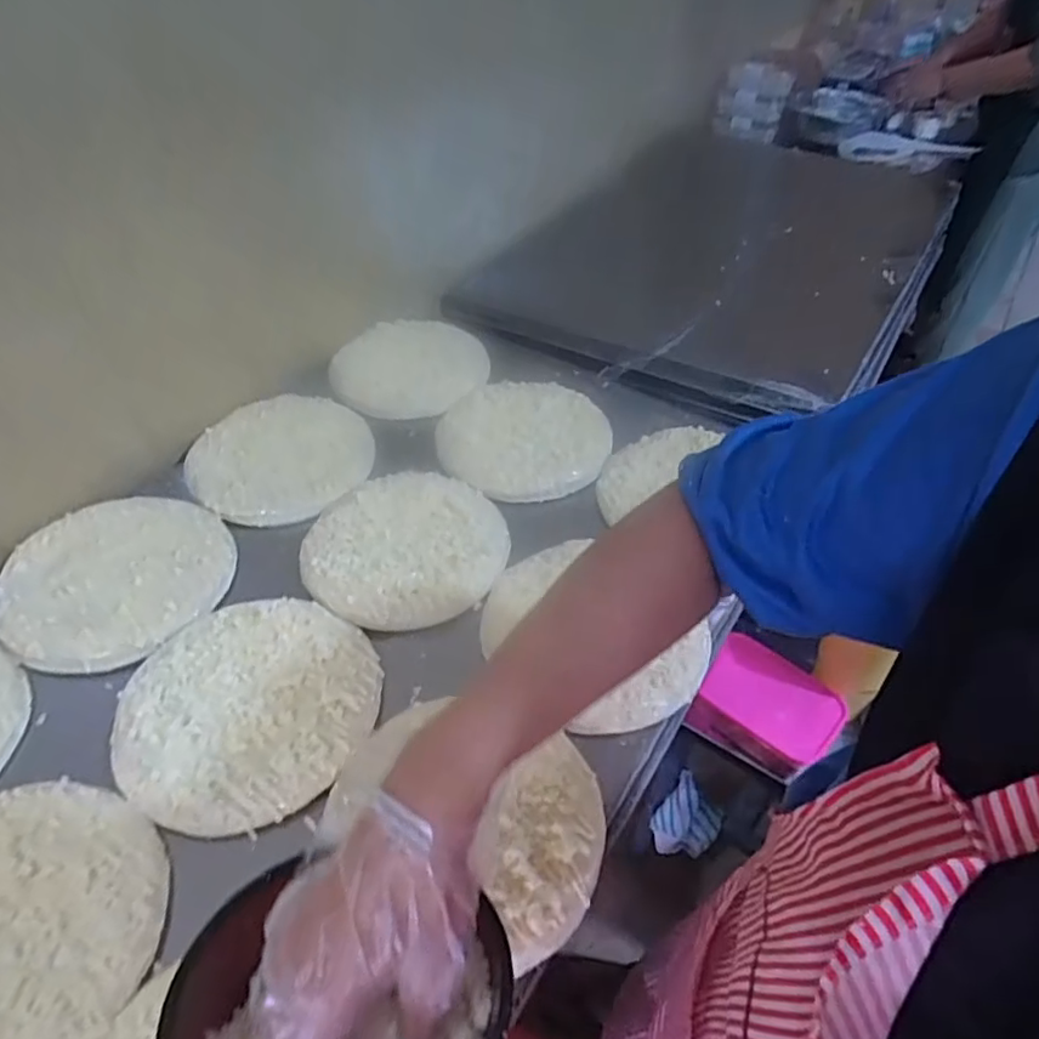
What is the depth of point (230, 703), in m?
0.56
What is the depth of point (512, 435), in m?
0.80
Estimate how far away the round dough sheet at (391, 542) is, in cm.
68.9
